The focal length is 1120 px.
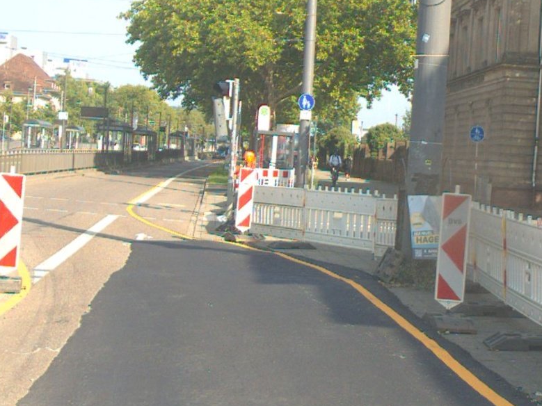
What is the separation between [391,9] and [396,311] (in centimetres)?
5373

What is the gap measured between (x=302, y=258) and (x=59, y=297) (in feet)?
15.1

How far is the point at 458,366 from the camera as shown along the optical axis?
8475 mm

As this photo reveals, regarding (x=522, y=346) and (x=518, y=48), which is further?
(x=518, y=48)

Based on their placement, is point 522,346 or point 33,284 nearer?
point 522,346

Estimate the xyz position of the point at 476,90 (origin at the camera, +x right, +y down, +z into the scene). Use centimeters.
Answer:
(891, -468, 4834)

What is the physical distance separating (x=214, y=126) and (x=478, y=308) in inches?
721

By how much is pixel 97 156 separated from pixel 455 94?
21.8m

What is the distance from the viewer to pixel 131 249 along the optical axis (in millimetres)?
18041

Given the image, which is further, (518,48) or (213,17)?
(213,17)

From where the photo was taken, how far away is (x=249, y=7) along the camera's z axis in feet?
194

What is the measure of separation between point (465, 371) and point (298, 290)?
453 cm

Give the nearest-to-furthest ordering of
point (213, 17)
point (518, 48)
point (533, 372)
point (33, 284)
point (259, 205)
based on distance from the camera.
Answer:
point (533, 372) → point (33, 284) → point (259, 205) → point (518, 48) → point (213, 17)

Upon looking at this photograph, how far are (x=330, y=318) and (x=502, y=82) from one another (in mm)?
34294

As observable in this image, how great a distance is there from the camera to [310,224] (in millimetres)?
20308

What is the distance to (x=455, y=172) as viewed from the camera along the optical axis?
5143 centimetres

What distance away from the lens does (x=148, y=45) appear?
6005 cm

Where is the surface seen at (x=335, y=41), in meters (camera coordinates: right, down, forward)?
(3.80, -9.19, 66.67)

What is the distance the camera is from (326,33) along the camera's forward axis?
191 ft

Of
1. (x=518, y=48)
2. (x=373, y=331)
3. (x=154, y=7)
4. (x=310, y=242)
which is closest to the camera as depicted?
(x=373, y=331)

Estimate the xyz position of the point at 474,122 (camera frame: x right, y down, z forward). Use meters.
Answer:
(7.96, -2.99, 43.52)

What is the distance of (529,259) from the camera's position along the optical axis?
37.0 feet

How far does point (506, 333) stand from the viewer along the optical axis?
405 inches
